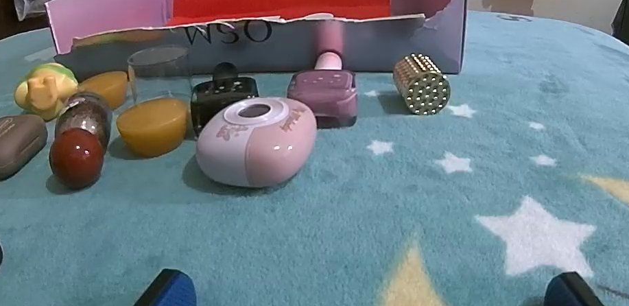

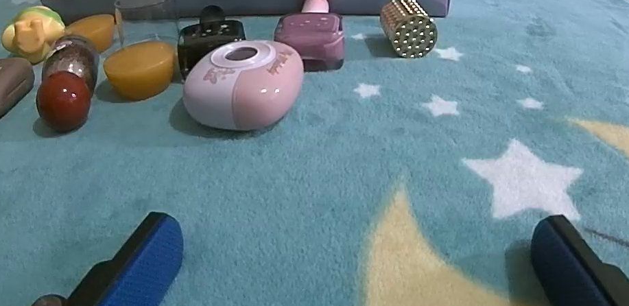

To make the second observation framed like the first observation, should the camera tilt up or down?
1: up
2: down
1: up
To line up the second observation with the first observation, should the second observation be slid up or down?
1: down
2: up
1: down
